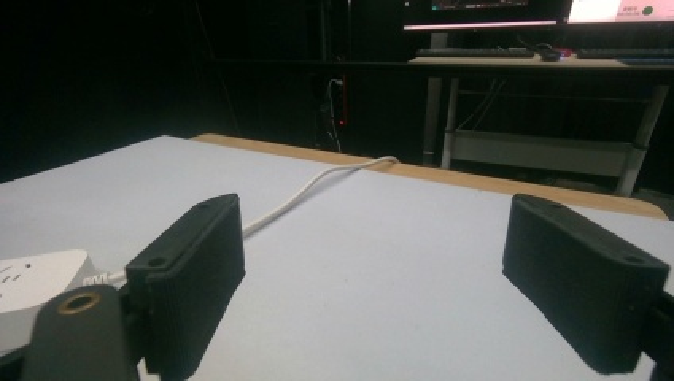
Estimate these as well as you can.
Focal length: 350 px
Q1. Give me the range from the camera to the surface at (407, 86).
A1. approximately 201.4 centimetres

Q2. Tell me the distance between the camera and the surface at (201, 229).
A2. approximately 7.5 centimetres

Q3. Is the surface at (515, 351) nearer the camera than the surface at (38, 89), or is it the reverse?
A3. the surface at (515, 351)

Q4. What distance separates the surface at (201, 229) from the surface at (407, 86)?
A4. approximately 208.1 centimetres

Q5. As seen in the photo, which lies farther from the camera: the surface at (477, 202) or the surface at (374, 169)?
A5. the surface at (374, 169)

